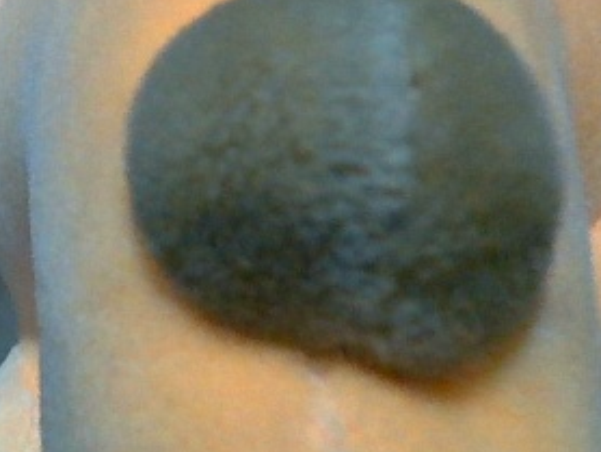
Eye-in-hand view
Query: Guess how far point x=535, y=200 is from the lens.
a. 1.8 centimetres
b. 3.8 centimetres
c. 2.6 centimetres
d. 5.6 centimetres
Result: d
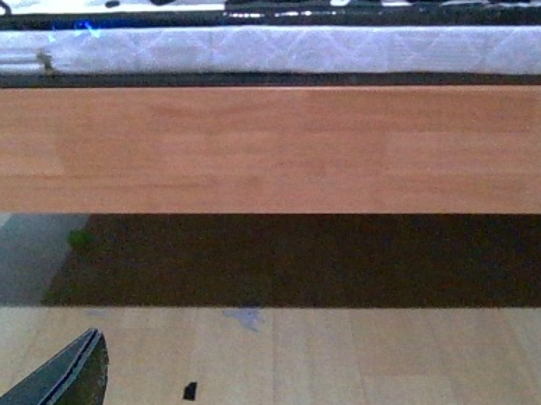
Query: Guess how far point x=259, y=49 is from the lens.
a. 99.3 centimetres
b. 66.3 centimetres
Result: b
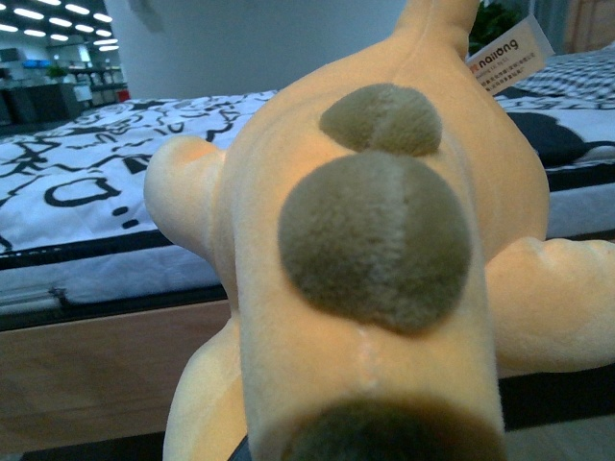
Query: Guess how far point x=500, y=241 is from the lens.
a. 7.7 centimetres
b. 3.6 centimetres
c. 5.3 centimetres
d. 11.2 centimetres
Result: d
